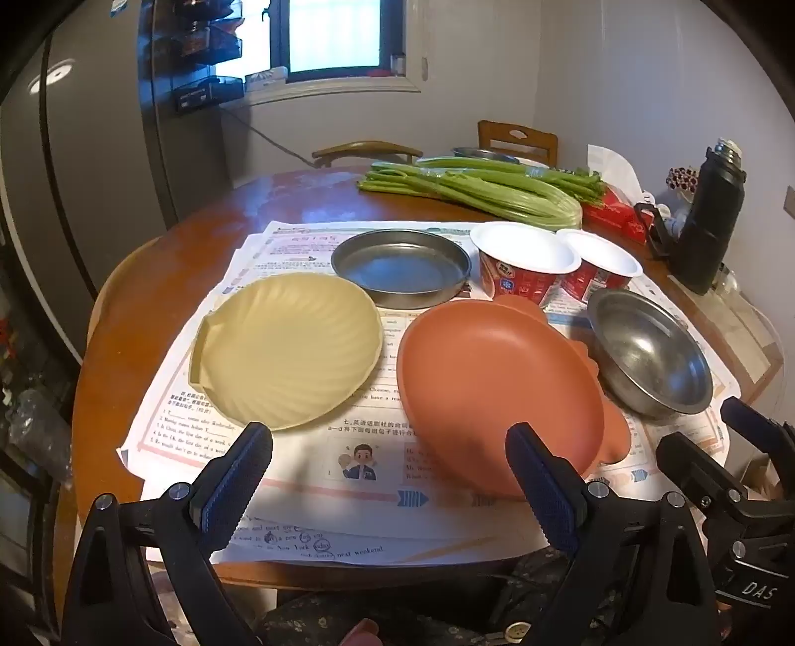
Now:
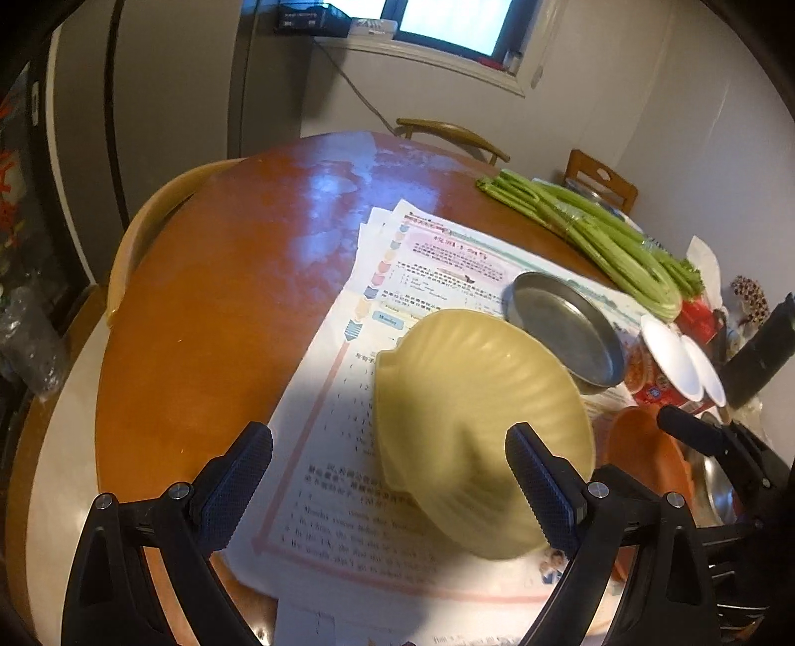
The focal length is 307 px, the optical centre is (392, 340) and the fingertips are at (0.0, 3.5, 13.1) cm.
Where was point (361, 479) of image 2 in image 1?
[198, 397]
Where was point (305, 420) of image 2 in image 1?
[172, 373]
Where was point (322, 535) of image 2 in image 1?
[171, 433]
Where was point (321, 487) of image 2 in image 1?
[175, 405]
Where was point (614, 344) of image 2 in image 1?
[462, 259]
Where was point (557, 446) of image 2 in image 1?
[348, 346]
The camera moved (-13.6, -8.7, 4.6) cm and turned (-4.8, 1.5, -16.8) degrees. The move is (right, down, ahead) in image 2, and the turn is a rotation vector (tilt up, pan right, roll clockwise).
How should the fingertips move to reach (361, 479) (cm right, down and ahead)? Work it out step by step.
Same point in image 1: (198, 397)
Lens distortion: too large to triangulate
Depth by eye ≈ 14.3 cm
Right of the camera ≈ -1.5 cm
Down from the camera ≈ 7.0 cm
From the fingertips = (right, down, depth) - fingertips = (-1.5, 7.0, 14.3) - (0.0, 3.5, 13.1) = (-1.5, 3.5, 1.2) cm
Between the fingers? no
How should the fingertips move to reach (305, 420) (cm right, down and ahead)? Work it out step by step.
Same point in image 1: (172, 373)
Lens distortion: too large to triangulate
Depth by eye ≈ 15.4 cm
Right of the camera ≈ -4.6 cm
Down from the camera ≈ 4.2 cm
From the fingertips = (right, down, depth) - fingertips = (-4.6, 4.2, 15.4) - (0.0, 3.5, 13.1) = (-4.6, 0.7, 2.3) cm
Between the fingers? no
